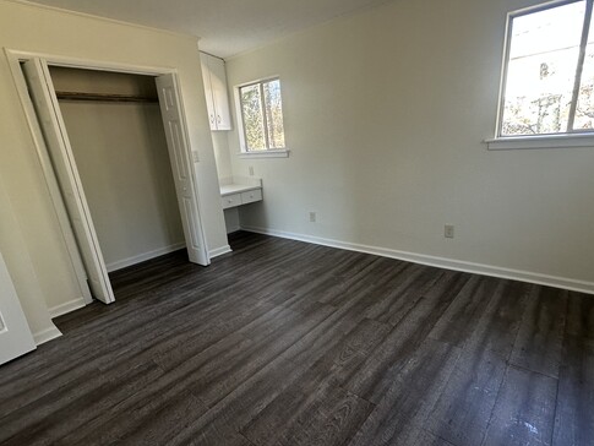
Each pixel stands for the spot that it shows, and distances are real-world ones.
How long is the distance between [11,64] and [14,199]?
1.03 metres

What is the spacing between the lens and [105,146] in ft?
12.3

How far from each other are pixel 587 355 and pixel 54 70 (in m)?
5.12

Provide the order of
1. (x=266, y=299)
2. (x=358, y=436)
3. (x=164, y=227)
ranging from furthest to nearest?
(x=164, y=227) > (x=266, y=299) > (x=358, y=436)

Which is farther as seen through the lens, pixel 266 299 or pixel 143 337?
pixel 266 299

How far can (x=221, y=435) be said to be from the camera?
1.54 metres

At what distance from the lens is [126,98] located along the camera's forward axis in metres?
3.77

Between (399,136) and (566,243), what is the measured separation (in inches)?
67.7

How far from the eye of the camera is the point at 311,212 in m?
4.30

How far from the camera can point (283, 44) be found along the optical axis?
157 inches

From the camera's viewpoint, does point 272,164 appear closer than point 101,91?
No

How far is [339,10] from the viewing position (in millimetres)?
3286

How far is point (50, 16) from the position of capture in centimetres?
272

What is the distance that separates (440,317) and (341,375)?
98 cm

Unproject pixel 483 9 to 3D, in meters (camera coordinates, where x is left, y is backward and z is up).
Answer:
(-1.51, -2.64, 1.72)

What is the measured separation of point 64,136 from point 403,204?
3.22 m

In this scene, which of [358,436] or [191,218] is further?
[191,218]

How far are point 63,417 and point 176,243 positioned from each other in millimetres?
2914

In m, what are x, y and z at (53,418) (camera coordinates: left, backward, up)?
(1.37, -1.74, -1.10)

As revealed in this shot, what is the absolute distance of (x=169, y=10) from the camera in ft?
9.76

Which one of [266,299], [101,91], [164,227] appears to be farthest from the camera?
[164,227]

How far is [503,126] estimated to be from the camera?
109 inches

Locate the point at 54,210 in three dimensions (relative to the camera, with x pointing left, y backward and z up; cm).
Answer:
(214, -282, 10)
